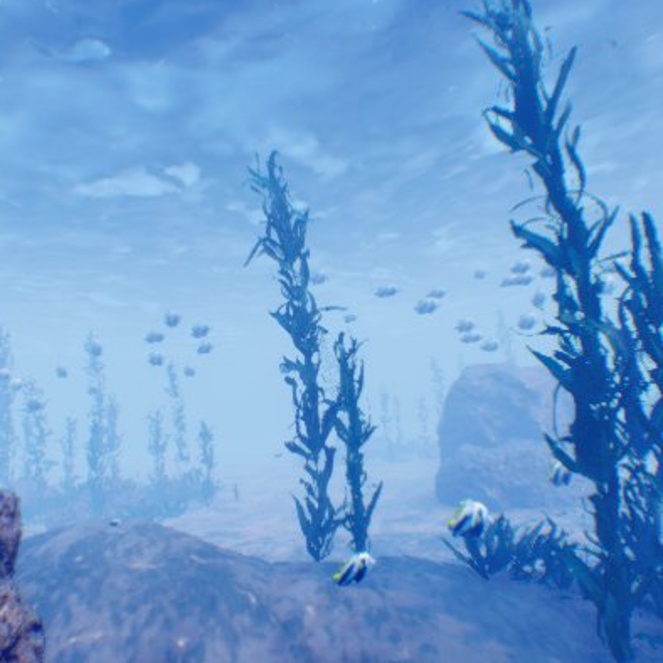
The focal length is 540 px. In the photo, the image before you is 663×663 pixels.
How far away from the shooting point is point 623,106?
19.3 meters

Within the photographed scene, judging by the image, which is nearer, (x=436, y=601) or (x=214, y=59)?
(x=436, y=601)

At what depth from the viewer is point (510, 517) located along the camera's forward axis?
1439 centimetres

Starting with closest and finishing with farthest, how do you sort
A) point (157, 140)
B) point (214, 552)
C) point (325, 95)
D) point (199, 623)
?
1. point (199, 623)
2. point (214, 552)
3. point (325, 95)
4. point (157, 140)

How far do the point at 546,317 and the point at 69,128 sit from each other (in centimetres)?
6704

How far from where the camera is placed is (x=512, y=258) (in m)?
39.1

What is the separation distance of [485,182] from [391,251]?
33.7ft

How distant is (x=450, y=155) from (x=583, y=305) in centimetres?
1665

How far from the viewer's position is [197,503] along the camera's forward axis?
2066cm

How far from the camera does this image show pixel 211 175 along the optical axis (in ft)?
68.8

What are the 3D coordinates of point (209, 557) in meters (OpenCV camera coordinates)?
(-1.65, 3.04, 6.99)

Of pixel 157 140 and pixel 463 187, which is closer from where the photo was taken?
pixel 157 140

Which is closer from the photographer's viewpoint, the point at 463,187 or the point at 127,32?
the point at 127,32

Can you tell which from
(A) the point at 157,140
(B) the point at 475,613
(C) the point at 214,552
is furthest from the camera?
(A) the point at 157,140

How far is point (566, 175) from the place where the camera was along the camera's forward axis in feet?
81.5

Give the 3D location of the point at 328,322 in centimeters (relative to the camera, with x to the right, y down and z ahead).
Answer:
(-52, -95, 6105)

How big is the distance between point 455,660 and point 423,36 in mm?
14077

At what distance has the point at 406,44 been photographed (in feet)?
47.9

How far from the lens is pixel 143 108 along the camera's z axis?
1599 cm

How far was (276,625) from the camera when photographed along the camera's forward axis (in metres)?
6.15

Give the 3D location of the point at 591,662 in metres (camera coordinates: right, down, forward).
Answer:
(2.74, 3.52, 5.81)

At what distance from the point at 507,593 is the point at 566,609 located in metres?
0.68

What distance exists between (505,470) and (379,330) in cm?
5546
